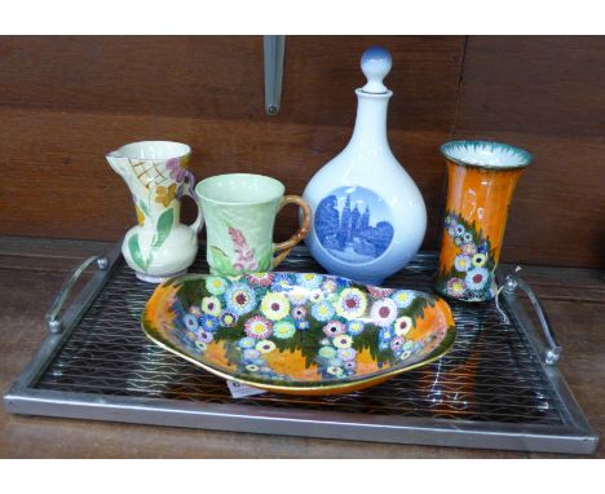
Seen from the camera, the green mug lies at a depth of 0.875 metres.
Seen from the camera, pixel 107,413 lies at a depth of 0.766 metres.
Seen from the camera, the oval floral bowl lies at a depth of 0.876 metres.
